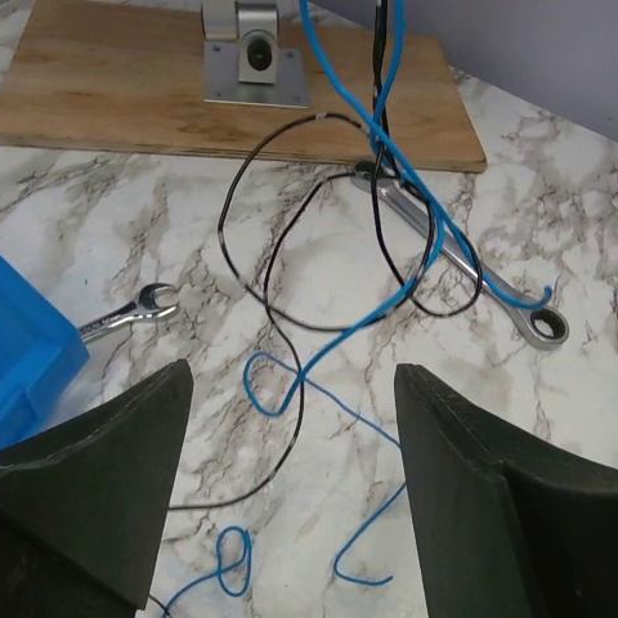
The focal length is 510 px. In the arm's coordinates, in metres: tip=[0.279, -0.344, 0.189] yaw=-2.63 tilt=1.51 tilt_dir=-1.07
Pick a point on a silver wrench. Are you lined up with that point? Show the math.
Silver wrench: pixel (529, 321)
Where the gripper would land if lowered straight down: (264, 525)
Gap right in the image ≈ 0.192 m
Gap up in the image ≈ 0.150 m
Image right, in the arm's axes = (cos(yaw), sin(yaw)) = (cos(-2.63), sin(-2.63)) = (-0.872, -0.490)
Image up, in the arm's axes = (-sin(yaw), cos(yaw)) = (0.490, -0.872)
Move = gap right · image right + gap up · image up = 0.192 · (-0.872, -0.490) + 0.150 · (0.490, -0.872) = (-0.094, -0.225) m
Goal = tip + move = (0.279, -0.344) + (-0.094, -0.225) = (0.185, -0.569) m
Length of the move = √((-0.094)² + (-0.225)²) = 0.244 m
Lined up (within 0.02 m)? 0.244 ≥ 0.02, so no
